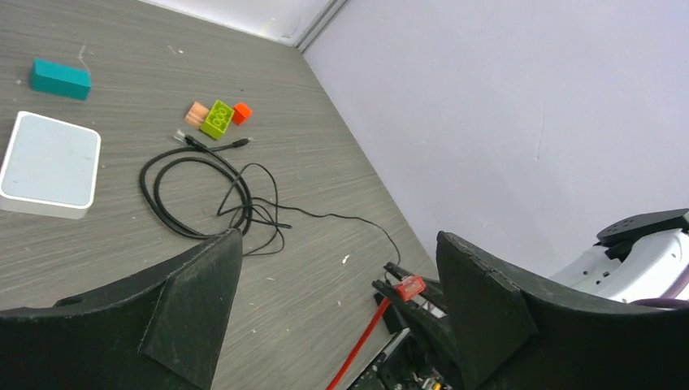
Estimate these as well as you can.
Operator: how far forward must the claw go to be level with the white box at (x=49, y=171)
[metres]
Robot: I'd say 0.150 m.
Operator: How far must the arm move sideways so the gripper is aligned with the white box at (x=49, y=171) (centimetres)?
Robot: From here, 28.0 cm to the left.
